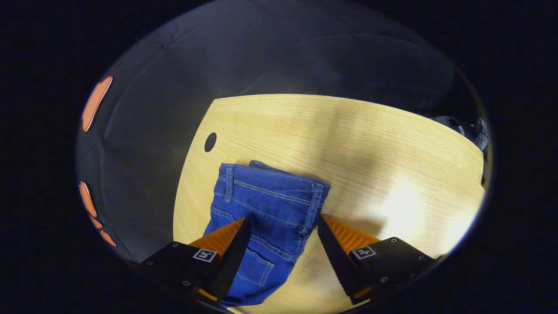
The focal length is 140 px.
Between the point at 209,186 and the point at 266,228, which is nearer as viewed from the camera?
the point at 266,228

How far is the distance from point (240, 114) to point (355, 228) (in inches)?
11.68

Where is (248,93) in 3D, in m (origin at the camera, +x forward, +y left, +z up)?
(0.426, 0.110, 0.266)

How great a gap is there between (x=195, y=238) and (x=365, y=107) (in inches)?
18.83

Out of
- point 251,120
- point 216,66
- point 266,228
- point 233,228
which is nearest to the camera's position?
point 233,228

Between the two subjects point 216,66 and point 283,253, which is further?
point 216,66

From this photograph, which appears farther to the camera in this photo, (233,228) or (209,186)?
(209,186)

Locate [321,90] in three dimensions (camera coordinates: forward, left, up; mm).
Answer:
(374, -129, 249)

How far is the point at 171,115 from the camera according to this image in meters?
0.285

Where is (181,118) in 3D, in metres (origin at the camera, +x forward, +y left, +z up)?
(0.323, 0.296, 0.142)

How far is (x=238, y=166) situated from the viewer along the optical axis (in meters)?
0.182

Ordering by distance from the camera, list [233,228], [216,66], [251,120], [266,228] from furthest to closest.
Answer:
[216,66]
[251,120]
[266,228]
[233,228]

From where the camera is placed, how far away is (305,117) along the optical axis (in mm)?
184

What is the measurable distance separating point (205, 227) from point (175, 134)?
0.309m

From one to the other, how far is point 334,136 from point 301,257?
0.569 feet

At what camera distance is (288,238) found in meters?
0.132

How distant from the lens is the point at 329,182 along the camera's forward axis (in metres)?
0.143

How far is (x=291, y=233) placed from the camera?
0.132 m

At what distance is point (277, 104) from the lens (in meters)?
0.224

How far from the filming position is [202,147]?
0.333m

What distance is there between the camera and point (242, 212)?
17.0 centimetres

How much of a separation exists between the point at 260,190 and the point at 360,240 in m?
0.124

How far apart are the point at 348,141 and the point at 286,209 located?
11.0 cm
